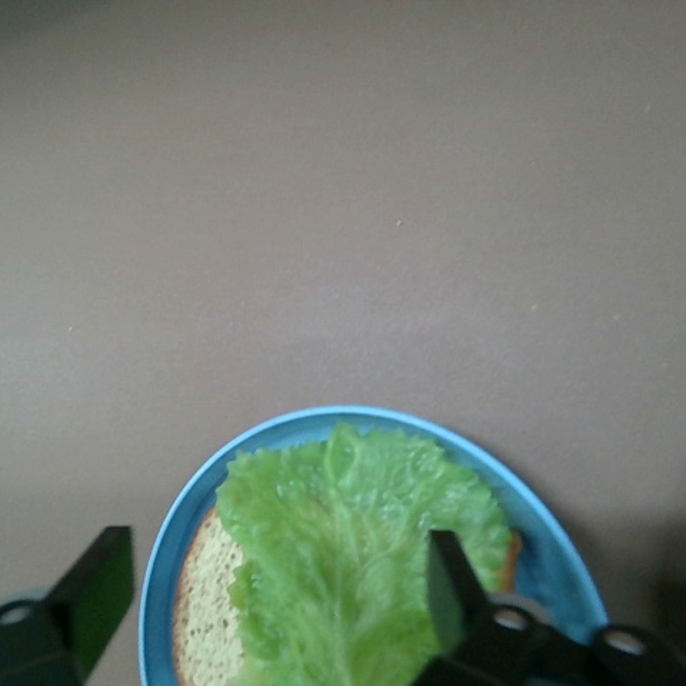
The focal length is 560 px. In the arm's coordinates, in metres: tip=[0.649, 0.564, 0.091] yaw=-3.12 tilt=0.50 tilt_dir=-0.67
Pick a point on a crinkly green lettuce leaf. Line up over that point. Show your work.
Crinkly green lettuce leaf: at (332, 518)
Spot straight below the gripper: (347, 524)
Gap right in the image ≈ -0.007 m
Gap up in the image ≈ 0.002 m
Image right, in the arm's axes = (cos(yaw), sin(yaw)) = (cos(-3.12), sin(-3.12)) = (-1.000, -0.022)
Image up, in the arm's axes = (-sin(yaw), cos(yaw)) = (0.022, -1.000)
Move = gap right × image right + gap up × image up = -0.007 × (-1.000, -0.022) + 0.002 × (0.022, -1.000) = (0.007, -0.002) m
New position = tip + move = (0.649, 0.564) + (0.007, -0.002) = (0.656, 0.562) m
Length of the move = √(0.007² + (-0.002)²) = 0.007 m
Lined up before moving (within 0.02 m)? 0.007 < 0.02, so yes
